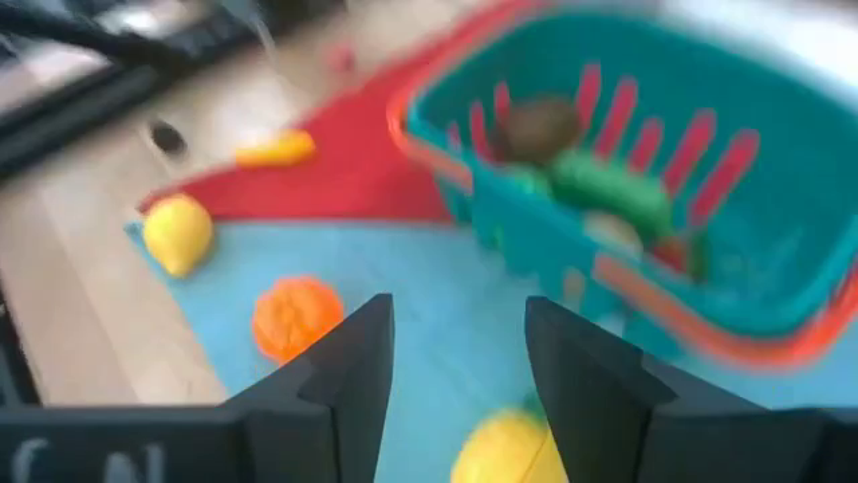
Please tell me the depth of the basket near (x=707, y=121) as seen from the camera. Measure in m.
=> 0.270 meters
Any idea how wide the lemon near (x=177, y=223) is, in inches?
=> 1.8 inches
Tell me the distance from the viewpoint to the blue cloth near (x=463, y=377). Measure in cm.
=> 25.4 centimeters
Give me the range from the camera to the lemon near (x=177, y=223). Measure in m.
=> 0.299 meters
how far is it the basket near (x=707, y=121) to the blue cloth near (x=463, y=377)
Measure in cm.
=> 21.9 centimeters
